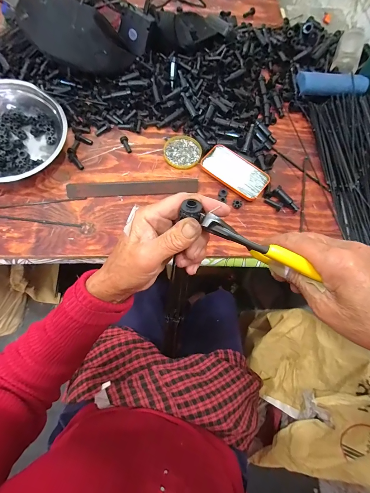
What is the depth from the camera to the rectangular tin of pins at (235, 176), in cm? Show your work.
Edge pixels: (207, 153), (262, 191)
True size parallel to the image plane ~ 14.7 cm
Apparent size = sqrt((262 - 207)**2 + (191 - 153)**2) = 67 px
Focal length ~ 250 px
Distance from the camera = focal length * true size / apparent size = 250 * 14.7 / 67 = 54.9 cm
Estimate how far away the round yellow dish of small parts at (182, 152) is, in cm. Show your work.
Edge pixels: (162, 152), (202, 152)
True size parallel to the image plane ~ 9.0 cm
Apparent size = 202 - 162 = 40 px
Distance from the camera = focal length * true size / apparent size = 250 * 9.0 / 40 = 56.2 cm
